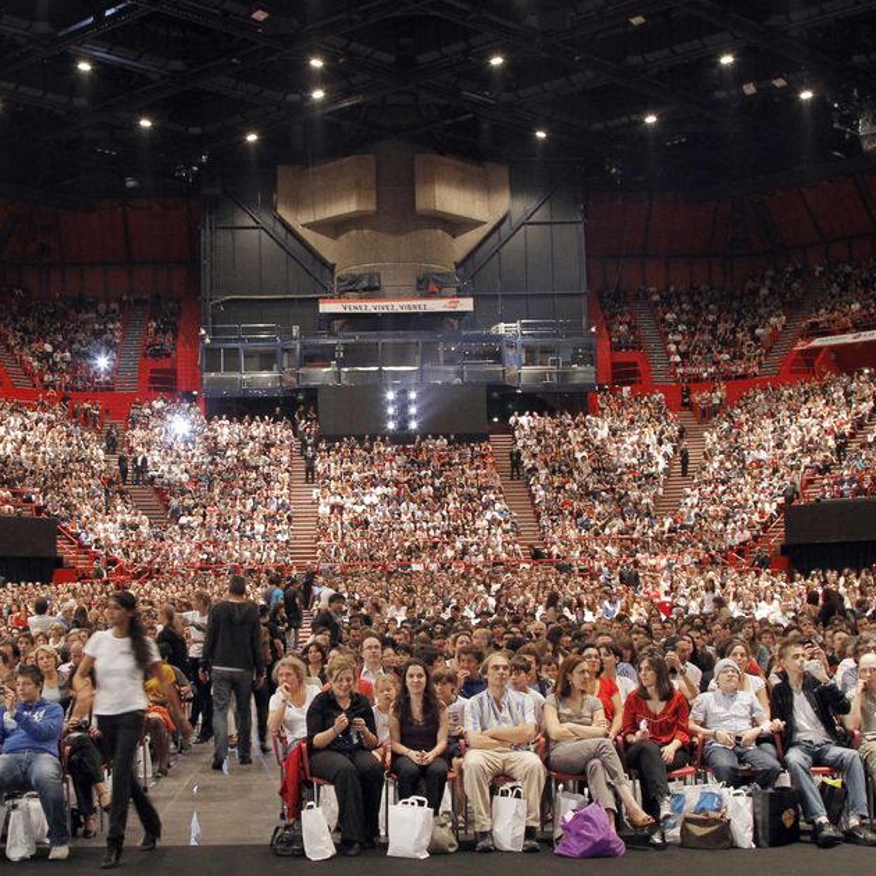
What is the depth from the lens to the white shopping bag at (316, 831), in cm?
926.6
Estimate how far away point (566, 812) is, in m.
9.789
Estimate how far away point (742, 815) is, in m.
9.523
